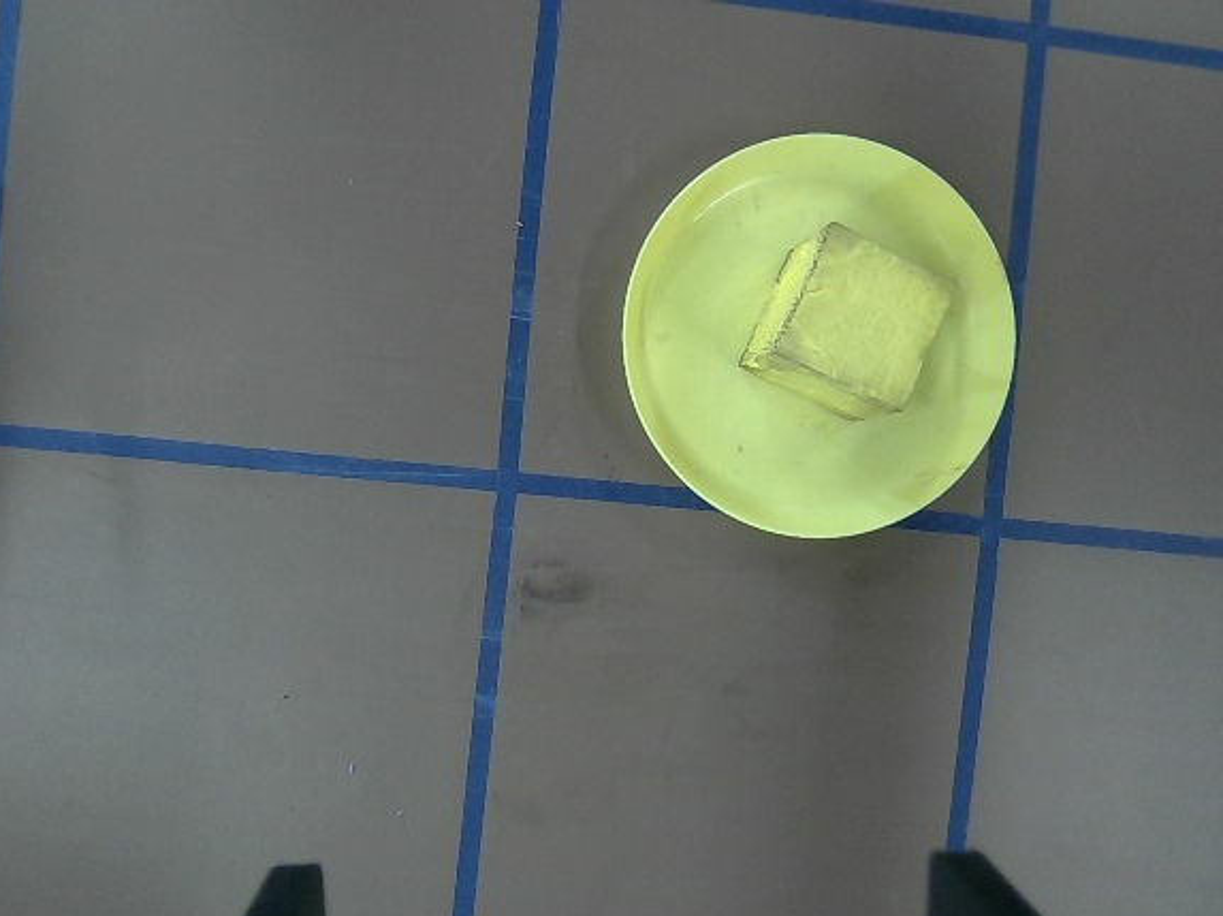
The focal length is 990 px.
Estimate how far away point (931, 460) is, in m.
0.47
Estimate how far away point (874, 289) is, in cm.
40.8
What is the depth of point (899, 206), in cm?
46.4
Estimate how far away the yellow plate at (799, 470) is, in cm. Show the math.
True size ≈ 18.4 cm
Edges: (818, 135), (818, 537)
Apparent size = 537 - 135 = 402 px
Depth = focal length · true size / apparent size = 990 · 18.4 / 402 = 45.3 cm
